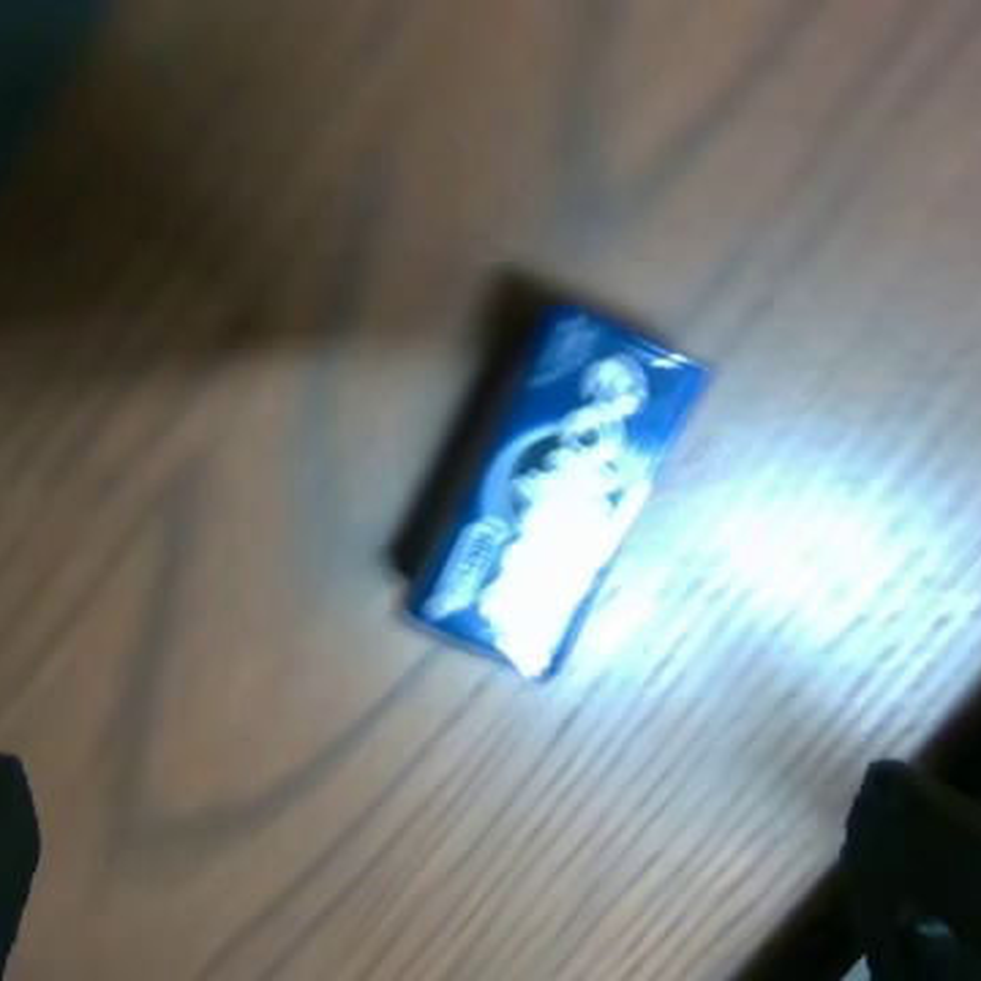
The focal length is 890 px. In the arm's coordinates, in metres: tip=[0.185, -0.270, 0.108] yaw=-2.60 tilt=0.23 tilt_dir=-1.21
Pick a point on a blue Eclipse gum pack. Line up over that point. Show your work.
Blue Eclipse gum pack: at (609, 391)
Where the gripper would land: (405, 515)
Gap right in the picture ~ 0.041 m
Gap up in the picture ~ 0.034 m
Picture right, in the arm's axes = (cos(yaw), sin(yaw)) = (cos(-2.60), sin(-2.60)) = (-0.857, -0.516)
Picture up, in the arm's axes = (-sin(yaw), cos(yaw)) = (0.516, -0.857)
Move = gap right * picture right + gap up * picture up = 0.041 * (-0.857, -0.516) + 0.034 * (0.516, -0.857) = (-0.018, -0.050) m
Goal = tip + move = (0.185, -0.270) + (-0.018, -0.050) = (0.167, -0.320) m
Distance to move = sqrt((-0.018)**2 + (-0.050)**2) = 0.053 m
Lined up to begin with (within 0.02 m)? 0.053 >= 0.02, so no
